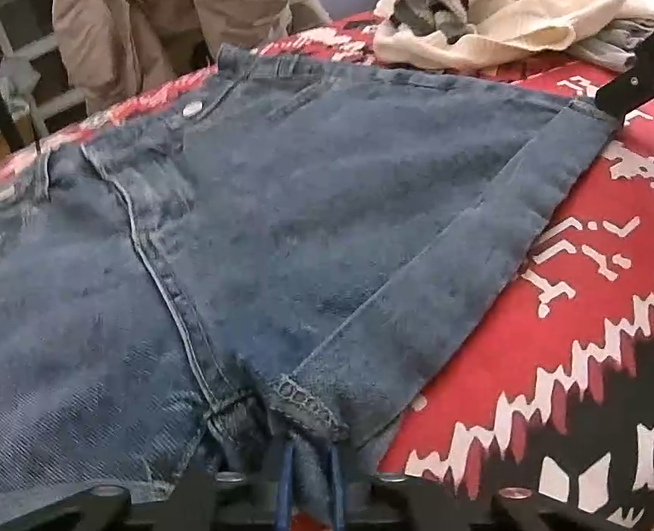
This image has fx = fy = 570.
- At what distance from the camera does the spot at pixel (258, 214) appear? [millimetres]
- 282 millimetres
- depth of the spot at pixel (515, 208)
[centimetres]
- 25.2 centimetres
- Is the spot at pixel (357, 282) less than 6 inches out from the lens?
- no
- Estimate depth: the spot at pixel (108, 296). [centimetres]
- 25.6 centimetres
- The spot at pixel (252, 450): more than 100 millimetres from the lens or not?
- yes
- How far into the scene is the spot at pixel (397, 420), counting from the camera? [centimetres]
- 18.8 centimetres
